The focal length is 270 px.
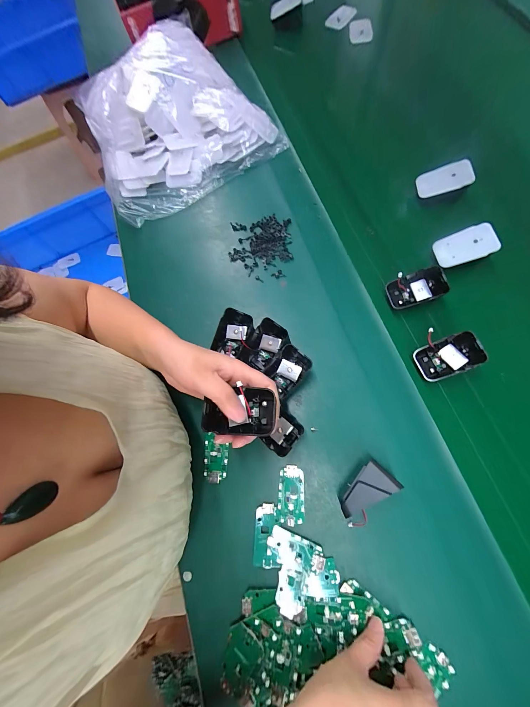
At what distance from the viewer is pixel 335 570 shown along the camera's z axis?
0.958 ft

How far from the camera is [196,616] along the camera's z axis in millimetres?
300

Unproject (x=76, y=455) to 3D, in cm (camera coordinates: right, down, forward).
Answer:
(-13.7, 7.4, 19.5)

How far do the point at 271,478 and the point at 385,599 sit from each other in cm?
16.6

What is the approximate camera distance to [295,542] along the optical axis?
30.4 cm

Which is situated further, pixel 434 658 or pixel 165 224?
pixel 165 224

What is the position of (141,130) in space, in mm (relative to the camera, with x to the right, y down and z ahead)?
(-223, -403, 482)

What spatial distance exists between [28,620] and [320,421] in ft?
0.954

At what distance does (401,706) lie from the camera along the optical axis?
20.4 centimetres

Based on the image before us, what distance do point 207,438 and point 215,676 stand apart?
0.239m

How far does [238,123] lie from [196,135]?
78mm

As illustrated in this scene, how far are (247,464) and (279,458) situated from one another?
0.133 feet

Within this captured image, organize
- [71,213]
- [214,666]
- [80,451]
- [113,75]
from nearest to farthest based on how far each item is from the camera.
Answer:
[80,451] < [214,666] < [113,75] < [71,213]

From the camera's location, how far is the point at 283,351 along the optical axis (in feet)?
1.113

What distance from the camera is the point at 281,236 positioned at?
1.400 ft

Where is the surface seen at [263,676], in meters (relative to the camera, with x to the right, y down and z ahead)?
(-0.002, 0.324, 0.268)

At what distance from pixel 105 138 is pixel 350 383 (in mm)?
631

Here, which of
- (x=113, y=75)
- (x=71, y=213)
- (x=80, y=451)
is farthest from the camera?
(x=71, y=213)

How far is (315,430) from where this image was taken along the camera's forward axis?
33.9cm

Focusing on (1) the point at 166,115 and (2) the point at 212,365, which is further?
(1) the point at 166,115

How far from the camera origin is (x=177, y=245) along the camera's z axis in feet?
1.483

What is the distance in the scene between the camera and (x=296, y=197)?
17.53 inches

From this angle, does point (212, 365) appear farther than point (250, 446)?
No
